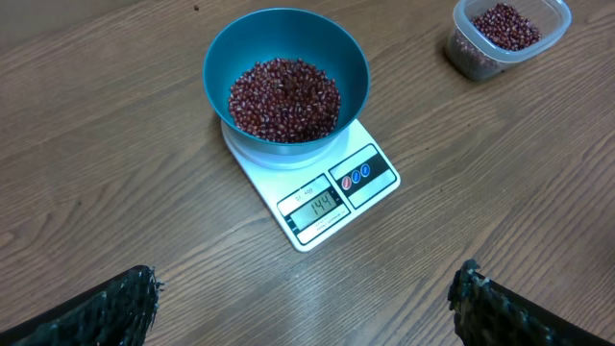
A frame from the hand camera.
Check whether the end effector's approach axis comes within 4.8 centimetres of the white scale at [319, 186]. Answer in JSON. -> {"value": false}
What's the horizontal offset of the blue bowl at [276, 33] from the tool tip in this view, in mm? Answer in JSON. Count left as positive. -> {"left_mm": 37}
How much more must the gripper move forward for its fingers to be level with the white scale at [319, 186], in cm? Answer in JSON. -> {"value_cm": 24.2}
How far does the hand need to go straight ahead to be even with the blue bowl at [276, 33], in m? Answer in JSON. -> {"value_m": 0.321}
